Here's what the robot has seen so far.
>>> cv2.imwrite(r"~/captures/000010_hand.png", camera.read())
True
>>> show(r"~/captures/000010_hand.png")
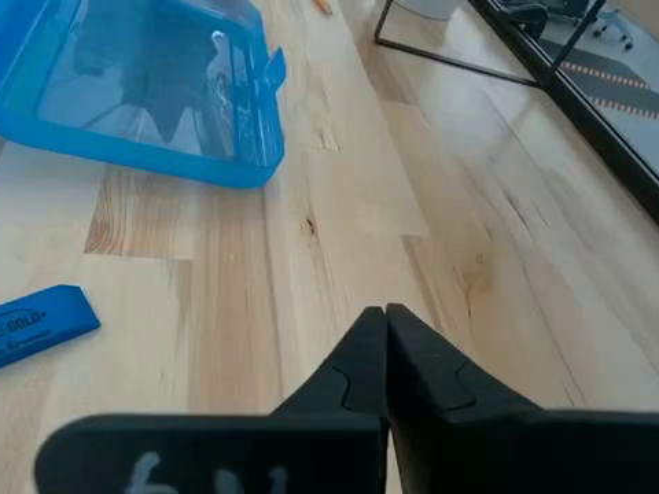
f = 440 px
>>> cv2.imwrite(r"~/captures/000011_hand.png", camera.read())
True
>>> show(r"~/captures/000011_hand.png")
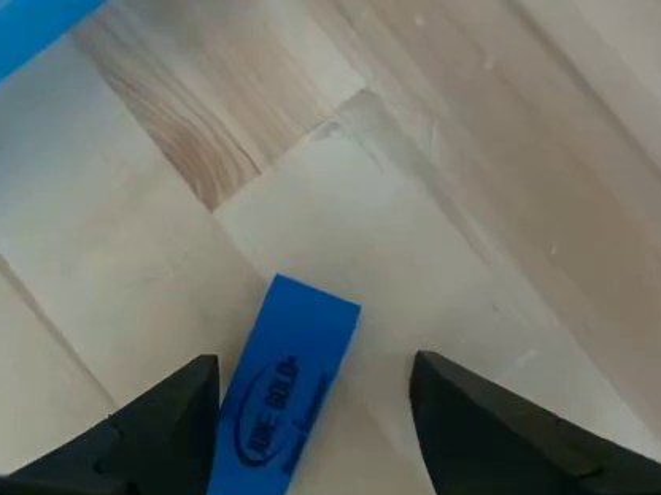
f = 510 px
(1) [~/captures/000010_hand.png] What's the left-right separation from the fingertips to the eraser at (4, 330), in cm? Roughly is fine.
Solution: left by 12 centimeters
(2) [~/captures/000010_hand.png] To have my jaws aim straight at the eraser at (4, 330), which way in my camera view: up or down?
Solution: down
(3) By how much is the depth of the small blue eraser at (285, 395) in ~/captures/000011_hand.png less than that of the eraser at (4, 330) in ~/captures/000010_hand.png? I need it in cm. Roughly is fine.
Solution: 4 centimeters
